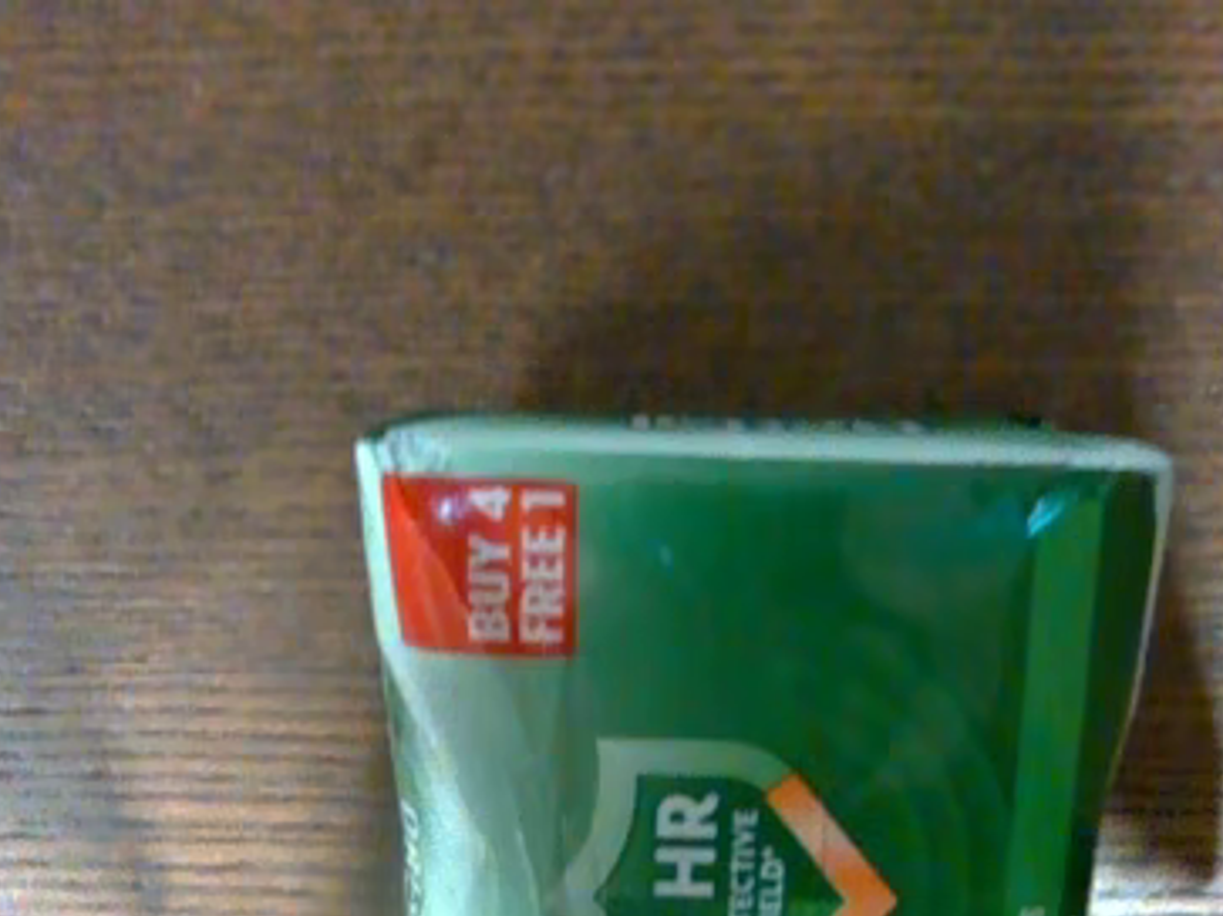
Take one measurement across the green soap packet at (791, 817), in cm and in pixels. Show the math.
Physical size ≈ 4.8 cm
Edges: (402, 810), (1096, 824)
Apparent size = √((1096 − 402)² + (824 − 810)²) = 694 px
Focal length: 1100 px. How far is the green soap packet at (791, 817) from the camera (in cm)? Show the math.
Depth = focal length × physical size ÷ apparent size = 1100 × 4.8 ÷ 694 = 7.6 cm
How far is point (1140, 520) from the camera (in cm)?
7.2
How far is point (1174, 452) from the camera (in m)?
0.097
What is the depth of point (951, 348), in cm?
9.5
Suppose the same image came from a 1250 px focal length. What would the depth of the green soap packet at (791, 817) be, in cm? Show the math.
Depth = focal length × physical size ÷ apparent size = 1250 × 4.8 ÷ 694 = 8.6 cm
